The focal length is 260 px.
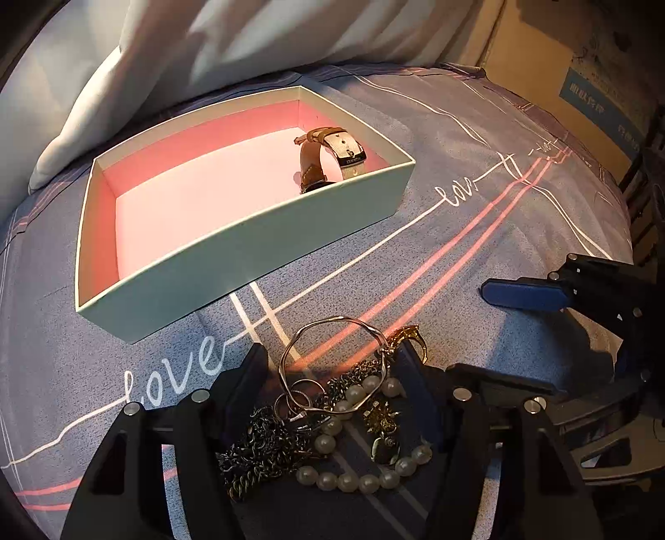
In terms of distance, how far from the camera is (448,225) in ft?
0.57

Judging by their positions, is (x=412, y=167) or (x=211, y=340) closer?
(x=211, y=340)

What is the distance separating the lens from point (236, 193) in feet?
0.57

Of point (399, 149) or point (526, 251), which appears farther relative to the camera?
point (526, 251)

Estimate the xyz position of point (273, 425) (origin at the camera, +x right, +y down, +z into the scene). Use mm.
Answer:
(-27, 68, 102)

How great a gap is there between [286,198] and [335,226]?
0.175 ft

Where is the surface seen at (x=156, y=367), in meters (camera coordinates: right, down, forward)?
(-0.093, 0.047, 0.106)

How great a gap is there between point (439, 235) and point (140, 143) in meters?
0.25

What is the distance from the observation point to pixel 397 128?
0.720ft

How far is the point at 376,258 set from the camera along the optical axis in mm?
156

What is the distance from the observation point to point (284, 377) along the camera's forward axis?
117 millimetres

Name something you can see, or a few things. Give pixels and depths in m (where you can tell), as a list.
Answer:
- brown-strapped watch (328, 158)
- silver bangle (333, 366)
- bedspread (478, 175): 0.215 m

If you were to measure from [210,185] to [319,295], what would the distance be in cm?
12.8

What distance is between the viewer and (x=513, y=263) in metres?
0.16

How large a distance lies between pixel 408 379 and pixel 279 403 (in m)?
0.06

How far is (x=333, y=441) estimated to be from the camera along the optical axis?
0.10m

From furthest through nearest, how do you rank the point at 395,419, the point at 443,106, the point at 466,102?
the point at 466,102 → the point at 443,106 → the point at 395,419

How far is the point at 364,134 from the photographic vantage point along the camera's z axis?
0.16 metres
